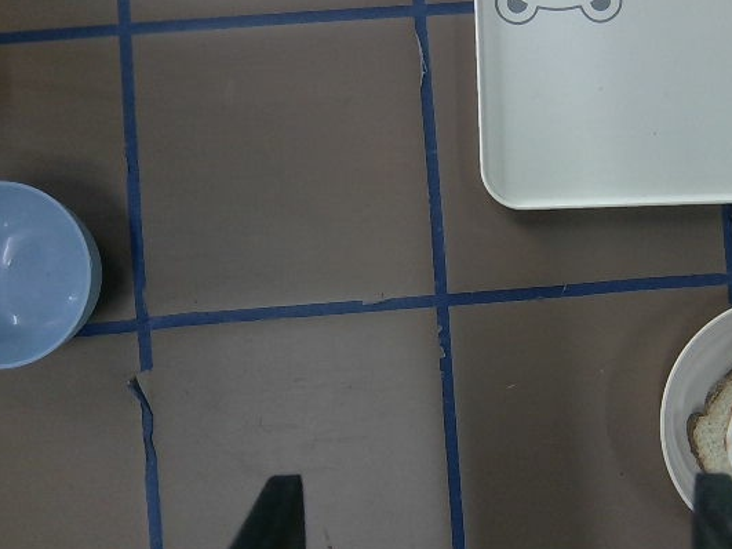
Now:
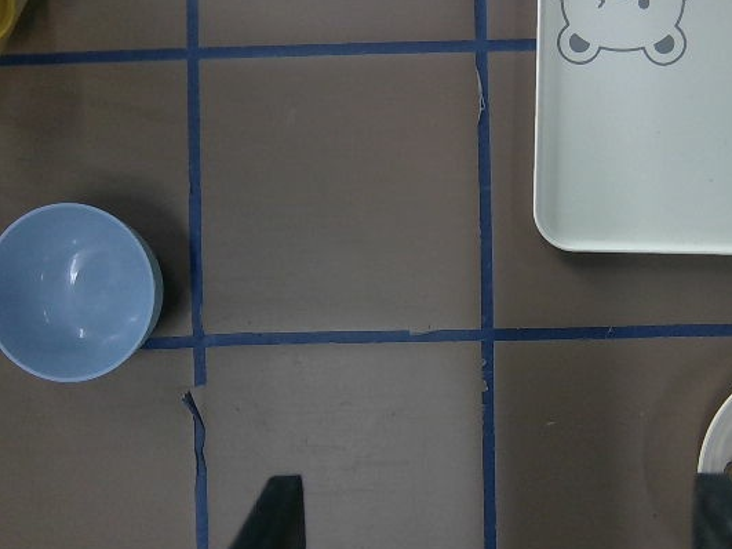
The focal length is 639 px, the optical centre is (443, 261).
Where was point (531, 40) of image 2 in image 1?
[469, 3]
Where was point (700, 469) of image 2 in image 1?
[663, 424]
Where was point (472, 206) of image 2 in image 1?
[419, 170]
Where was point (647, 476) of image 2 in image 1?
[611, 434]
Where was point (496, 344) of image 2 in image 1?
[452, 309]
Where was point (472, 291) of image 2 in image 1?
[423, 257]
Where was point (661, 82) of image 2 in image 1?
[599, 38]
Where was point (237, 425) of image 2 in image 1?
[187, 409]
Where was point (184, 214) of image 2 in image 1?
[122, 193]
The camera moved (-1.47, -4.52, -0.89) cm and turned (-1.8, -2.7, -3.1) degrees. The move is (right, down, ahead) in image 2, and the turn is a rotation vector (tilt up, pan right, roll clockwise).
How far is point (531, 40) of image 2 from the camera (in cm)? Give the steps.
Match in image 1: (469, 3)
Lens distortion: small
With the camera's turn undone = (469, 3) rotated by (1.8, 2.7, 3.1) degrees = (515, -19)
Disparity in y = -19 - 40 = -59 px
Pixels from centre = -19 - 261 = -280 px
Depth = (focal length × move down - pixels from centre × move ahead) / disparity = (639 × (-4.52) - (-280) × (-0.89)) / (-59) = (-2888.28 - 249.2) / (-59) = -3137.48 / (-59) = 53.2 cm
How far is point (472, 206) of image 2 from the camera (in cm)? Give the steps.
Match in image 1: (419, 170)
Lens distortion: small
With the camera's turn undone = (419, 170) rotated by (1.8, 2.7, 3.1) degrees = (455, 149)
Disparity in y = 149 - 206 = -57 px
Pixels from centre = 149 - 261 = -112 px
Depth = (focal length × move down - pixels from centre × move ahead) / disparity = (639 × (-4.52) - (-112) × (-0.89)) / (-57) = (-2888.28 - 99.68) / (-57) = -2987.96 / (-57) = 52.4 cm
